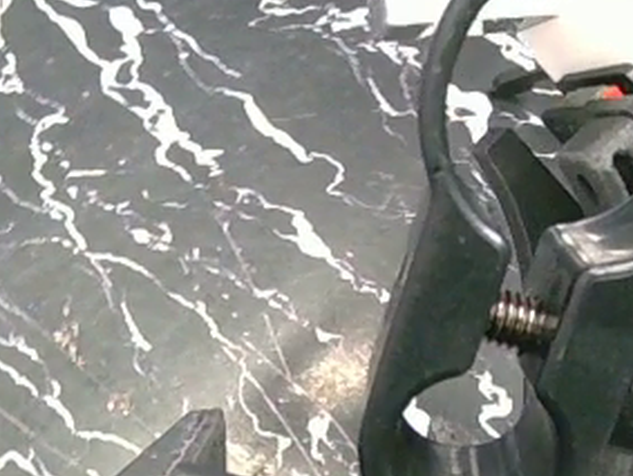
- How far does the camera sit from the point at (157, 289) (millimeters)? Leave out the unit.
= 435
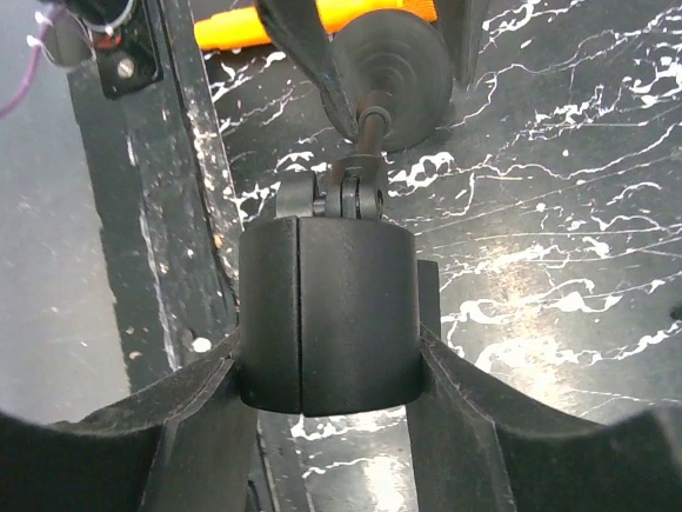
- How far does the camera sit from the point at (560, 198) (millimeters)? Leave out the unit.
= 376
